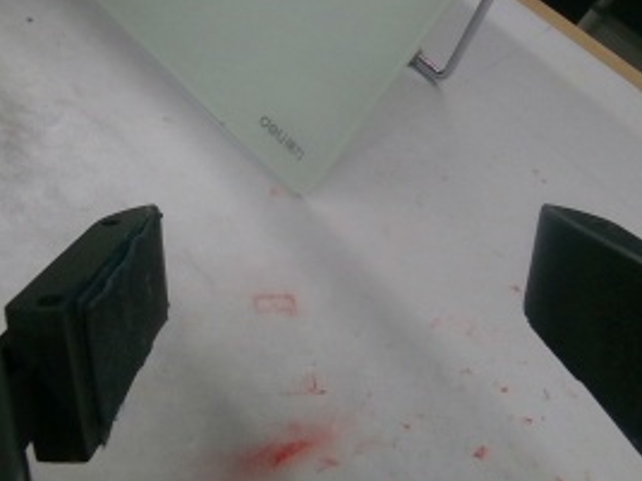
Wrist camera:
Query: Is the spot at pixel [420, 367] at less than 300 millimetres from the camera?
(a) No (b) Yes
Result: b
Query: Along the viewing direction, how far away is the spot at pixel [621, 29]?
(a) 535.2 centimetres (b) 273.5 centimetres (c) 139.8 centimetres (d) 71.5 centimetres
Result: c
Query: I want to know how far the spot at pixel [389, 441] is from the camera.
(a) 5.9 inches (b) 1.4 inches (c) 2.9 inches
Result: a
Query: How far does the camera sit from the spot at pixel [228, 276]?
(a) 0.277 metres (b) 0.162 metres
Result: b
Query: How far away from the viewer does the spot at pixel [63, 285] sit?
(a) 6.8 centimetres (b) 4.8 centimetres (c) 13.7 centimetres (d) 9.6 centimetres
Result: a
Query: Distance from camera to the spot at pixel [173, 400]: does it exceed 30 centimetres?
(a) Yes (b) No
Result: b
